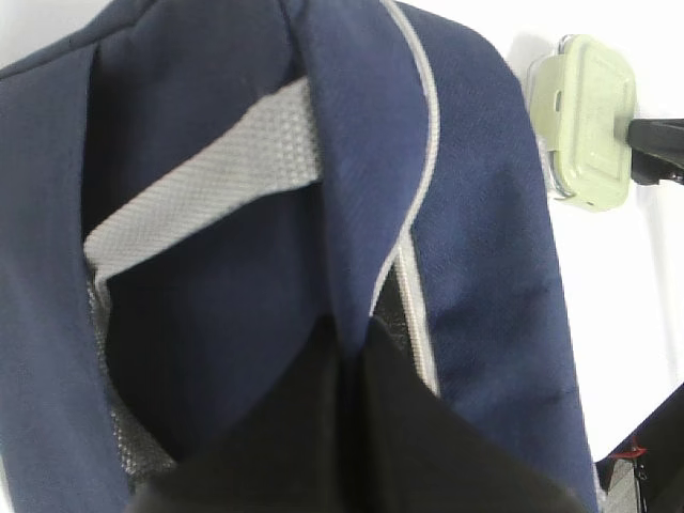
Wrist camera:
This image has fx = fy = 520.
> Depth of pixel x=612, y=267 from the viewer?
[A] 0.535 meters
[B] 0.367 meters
A
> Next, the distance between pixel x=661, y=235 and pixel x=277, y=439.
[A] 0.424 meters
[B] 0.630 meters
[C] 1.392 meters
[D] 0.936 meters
B
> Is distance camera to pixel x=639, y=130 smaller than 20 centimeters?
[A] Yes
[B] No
B
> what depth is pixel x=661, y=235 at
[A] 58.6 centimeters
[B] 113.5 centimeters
A
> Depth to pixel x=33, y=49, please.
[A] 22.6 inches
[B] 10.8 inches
B
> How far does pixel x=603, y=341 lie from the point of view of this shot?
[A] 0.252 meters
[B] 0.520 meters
B
